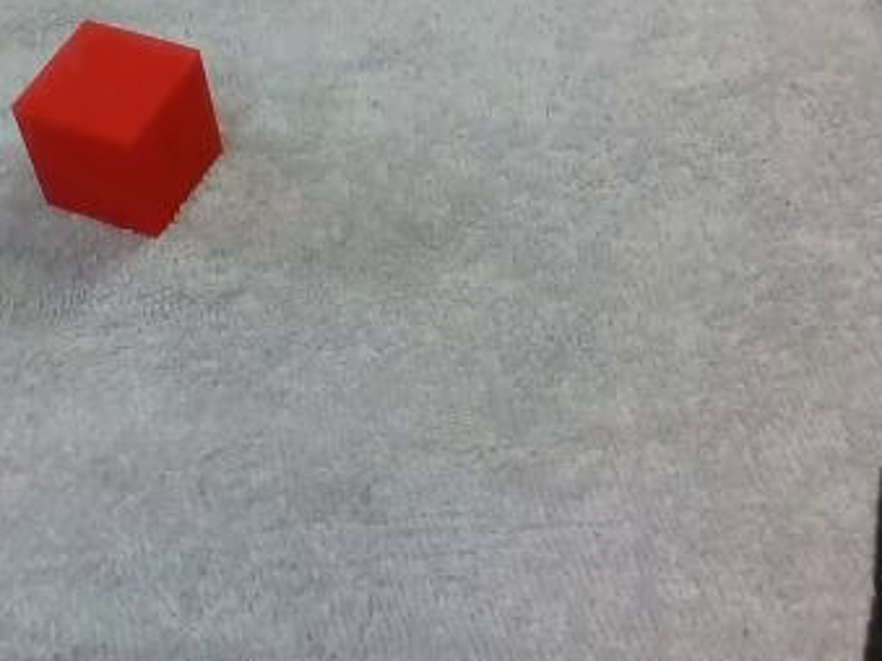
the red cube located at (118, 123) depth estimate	422 mm
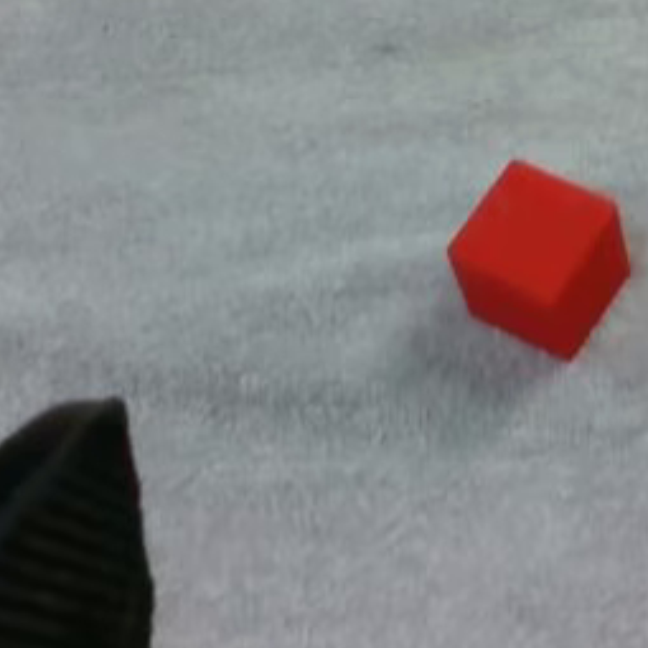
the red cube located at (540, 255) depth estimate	463 mm
